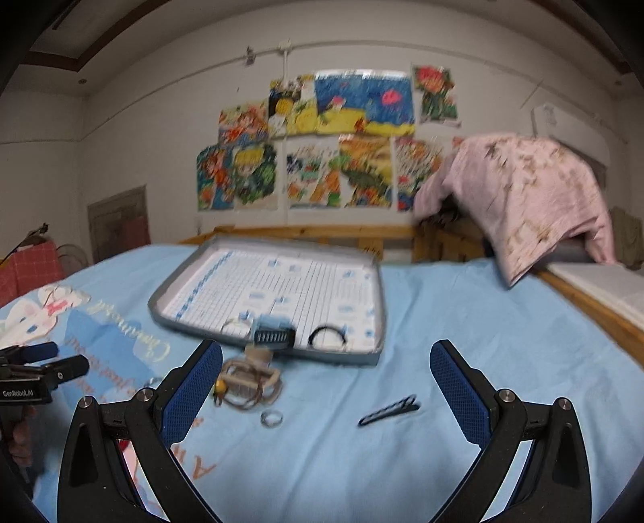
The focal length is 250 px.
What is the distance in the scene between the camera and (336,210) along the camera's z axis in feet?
3.985

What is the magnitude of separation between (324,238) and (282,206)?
0.915ft

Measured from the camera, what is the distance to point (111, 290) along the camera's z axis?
0.337 meters

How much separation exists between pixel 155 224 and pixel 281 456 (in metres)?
1.700

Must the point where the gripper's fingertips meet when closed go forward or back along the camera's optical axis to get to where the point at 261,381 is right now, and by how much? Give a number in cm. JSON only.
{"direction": "forward", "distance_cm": 9.3}

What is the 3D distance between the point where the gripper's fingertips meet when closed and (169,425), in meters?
0.090

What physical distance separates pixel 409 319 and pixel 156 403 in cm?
35.4

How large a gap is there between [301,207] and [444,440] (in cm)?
120.1

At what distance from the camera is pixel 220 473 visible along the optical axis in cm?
13.3

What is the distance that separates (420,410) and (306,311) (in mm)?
230

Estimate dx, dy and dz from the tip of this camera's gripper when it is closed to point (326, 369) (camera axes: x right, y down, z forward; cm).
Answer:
(0.2, 8.1, 15.3)

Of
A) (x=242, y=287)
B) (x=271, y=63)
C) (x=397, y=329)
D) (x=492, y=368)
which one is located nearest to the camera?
(x=492, y=368)

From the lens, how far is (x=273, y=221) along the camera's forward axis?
1.270 metres

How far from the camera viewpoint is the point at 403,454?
14.5 cm

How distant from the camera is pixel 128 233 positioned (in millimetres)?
1426

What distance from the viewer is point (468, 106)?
0.951m

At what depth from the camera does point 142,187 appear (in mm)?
1306

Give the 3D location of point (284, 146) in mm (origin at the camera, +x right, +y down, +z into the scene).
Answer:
(-203, -642, 1149)

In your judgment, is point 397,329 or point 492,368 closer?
point 492,368

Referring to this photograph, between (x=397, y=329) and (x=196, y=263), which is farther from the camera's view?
(x=196, y=263)

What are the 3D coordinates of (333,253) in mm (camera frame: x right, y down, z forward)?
(19, -37, 501)

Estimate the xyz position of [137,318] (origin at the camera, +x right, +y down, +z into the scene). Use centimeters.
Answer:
(-30.3, 7.5, 31.5)

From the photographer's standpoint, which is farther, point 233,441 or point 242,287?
point 242,287

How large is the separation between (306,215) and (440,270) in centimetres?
88.4

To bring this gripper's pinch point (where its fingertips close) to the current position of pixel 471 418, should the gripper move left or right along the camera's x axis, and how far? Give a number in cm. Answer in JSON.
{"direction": "right", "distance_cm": 4.8}

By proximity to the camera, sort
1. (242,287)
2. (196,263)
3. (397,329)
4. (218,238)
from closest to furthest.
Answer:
(397,329), (242,287), (196,263), (218,238)

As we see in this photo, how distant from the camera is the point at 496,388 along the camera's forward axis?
175 millimetres
